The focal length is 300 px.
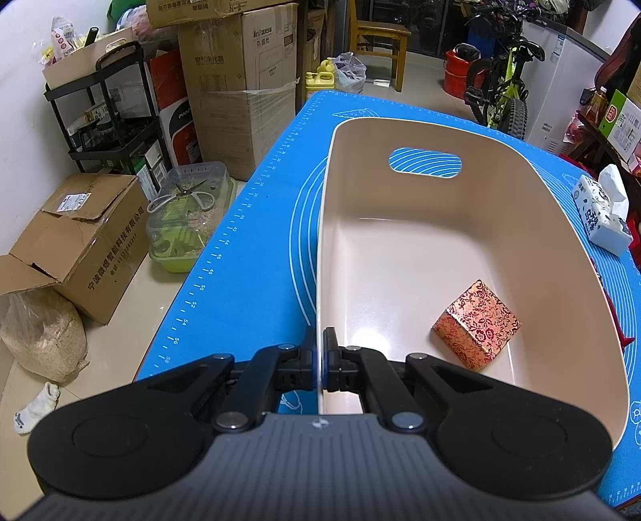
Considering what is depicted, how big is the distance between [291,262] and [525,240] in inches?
9.49

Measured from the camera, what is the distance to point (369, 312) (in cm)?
26.6

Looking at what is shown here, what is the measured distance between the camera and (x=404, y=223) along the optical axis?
334mm

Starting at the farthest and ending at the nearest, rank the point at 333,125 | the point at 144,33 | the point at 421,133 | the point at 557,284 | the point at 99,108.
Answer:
the point at 99,108 → the point at 144,33 → the point at 333,125 → the point at 421,133 → the point at 557,284

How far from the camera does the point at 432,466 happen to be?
44mm

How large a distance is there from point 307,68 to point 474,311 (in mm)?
1497

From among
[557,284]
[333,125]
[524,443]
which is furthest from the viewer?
[333,125]

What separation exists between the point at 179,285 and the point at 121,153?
1.464 feet

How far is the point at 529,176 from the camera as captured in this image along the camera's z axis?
0.235 metres

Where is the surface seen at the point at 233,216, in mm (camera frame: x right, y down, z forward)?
(-102, -53, 337)

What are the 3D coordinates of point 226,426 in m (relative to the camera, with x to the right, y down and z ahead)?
(-0.020, 0.035, 0.055)

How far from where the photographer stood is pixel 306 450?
0.164 ft

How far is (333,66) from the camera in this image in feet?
4.754

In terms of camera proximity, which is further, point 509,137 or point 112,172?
point 112,172

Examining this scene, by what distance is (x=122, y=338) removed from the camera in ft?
2.236

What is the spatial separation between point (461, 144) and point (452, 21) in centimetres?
307.2

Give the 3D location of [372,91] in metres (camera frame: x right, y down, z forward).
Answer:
(0.333, -1.086, 1.682)

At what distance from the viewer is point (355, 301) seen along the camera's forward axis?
0.274 metres

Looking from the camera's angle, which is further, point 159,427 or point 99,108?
point 99,108

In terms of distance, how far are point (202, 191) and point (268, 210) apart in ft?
1.778

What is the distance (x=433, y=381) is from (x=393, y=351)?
0.181 meters

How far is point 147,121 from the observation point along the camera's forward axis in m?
0.804

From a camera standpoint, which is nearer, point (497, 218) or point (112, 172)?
point (497, 218)
